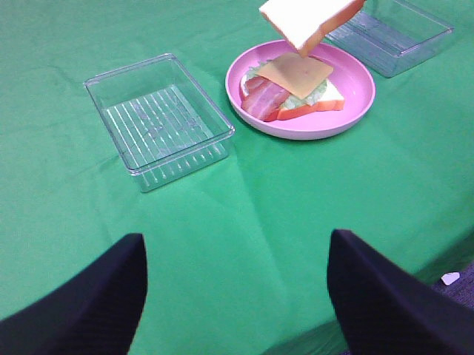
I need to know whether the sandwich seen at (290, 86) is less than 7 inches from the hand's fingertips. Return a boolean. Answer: false
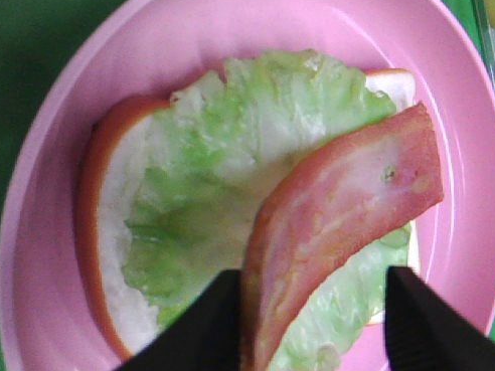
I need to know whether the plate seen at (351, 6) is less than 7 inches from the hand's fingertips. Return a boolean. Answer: true
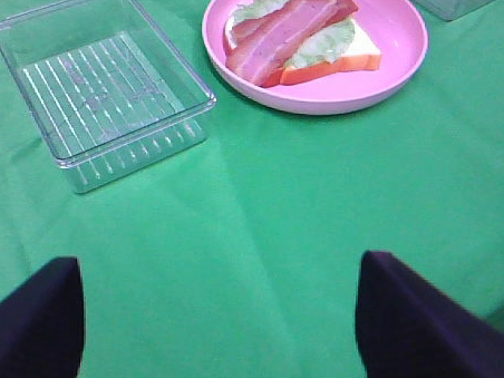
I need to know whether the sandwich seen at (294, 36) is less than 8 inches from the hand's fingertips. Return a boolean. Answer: false
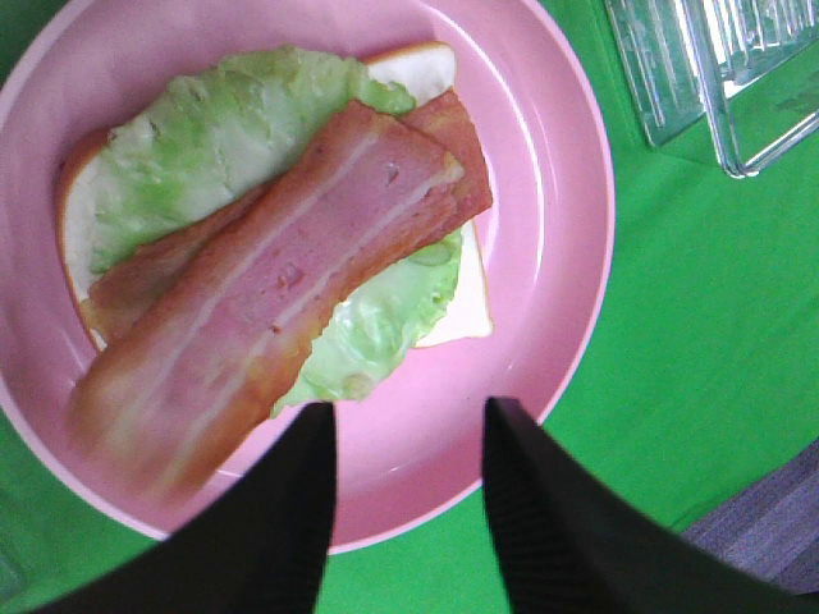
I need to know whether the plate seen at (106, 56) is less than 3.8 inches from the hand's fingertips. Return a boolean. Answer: false
